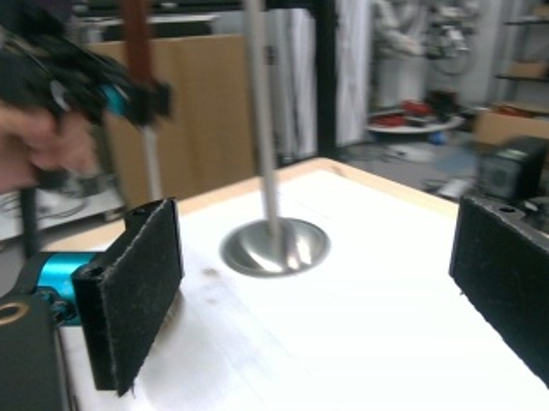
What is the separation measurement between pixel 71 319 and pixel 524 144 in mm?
2027

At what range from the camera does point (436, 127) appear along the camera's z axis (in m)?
2.995

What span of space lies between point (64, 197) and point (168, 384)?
230.6 centimetres

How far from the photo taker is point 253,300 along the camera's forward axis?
0.417m

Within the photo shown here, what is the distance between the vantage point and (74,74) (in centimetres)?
25.2

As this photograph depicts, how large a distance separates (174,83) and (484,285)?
197.2cm

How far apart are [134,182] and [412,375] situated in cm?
182.6

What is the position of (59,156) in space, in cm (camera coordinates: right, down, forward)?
(-16.1, -3.7, 27.8)

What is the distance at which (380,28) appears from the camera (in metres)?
2.881

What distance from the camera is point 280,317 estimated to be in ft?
1.278

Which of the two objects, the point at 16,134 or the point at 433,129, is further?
the point at 433,129

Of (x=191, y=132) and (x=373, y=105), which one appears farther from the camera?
(x=373, y=105)

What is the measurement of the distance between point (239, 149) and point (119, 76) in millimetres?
1956

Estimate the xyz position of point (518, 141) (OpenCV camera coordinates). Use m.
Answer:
(1.162, -0.306, 1.749)

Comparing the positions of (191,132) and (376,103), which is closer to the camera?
(191,132)

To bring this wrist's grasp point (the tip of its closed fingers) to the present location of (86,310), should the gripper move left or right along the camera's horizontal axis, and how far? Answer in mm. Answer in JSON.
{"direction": "left", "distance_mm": 43}

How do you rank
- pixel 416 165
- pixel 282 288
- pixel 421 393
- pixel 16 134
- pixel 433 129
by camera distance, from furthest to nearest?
pixel 433 129 → pixel 416 165 → pixel 282 288 → pixel 421 393 → pixel 16 134

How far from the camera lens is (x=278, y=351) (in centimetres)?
34.8

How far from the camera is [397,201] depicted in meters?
0.612

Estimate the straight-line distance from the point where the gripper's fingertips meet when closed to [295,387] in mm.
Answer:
248

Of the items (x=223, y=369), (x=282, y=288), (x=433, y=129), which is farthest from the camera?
(x=433, y=129)

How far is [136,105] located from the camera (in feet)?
0.790

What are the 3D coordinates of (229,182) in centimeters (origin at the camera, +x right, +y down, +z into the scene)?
(-27.0, -13.8, 222.6)

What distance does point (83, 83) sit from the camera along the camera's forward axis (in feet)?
0.819

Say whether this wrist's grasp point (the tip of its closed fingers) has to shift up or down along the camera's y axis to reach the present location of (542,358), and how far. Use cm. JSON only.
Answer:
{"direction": "down", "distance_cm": 2.0}

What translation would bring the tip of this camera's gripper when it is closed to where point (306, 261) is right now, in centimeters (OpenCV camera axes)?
(3.0, 6.4, 35.9)

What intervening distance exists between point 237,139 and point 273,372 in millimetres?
1930
